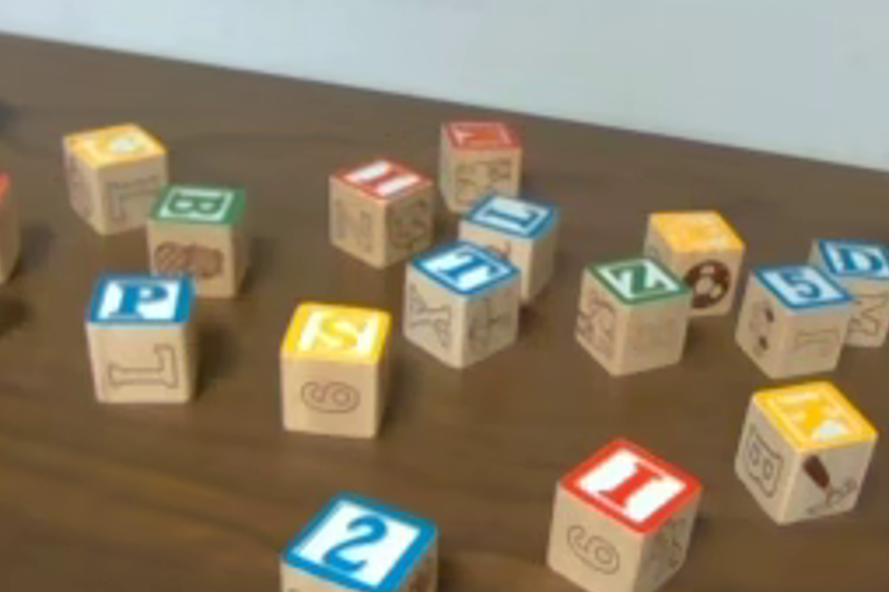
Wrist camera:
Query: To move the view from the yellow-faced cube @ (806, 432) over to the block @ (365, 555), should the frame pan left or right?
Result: left
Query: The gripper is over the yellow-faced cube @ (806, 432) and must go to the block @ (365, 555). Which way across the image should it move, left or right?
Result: left
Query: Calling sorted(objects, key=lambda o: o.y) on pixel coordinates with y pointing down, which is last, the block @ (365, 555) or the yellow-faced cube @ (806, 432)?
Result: the block
